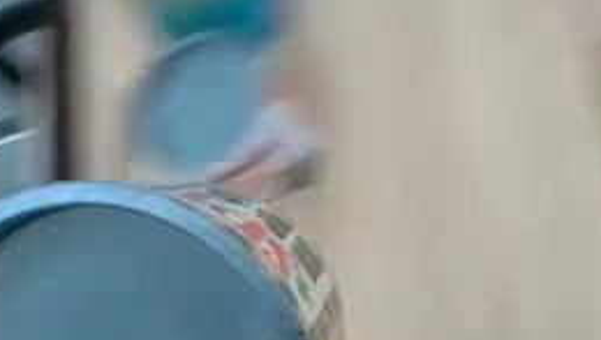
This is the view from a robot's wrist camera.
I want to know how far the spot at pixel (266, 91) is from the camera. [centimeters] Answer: Close to 30.5 cm.
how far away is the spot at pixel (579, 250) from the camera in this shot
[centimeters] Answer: About 42.9 cm.
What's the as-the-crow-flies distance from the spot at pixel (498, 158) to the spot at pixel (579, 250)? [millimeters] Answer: About 75 mm apart.
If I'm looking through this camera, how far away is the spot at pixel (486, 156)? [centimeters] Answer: Estimated at 47.2 cm.
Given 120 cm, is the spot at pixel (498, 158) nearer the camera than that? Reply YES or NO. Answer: YES
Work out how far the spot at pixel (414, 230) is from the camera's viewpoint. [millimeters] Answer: Roughly 469 mm from the viewpoint.
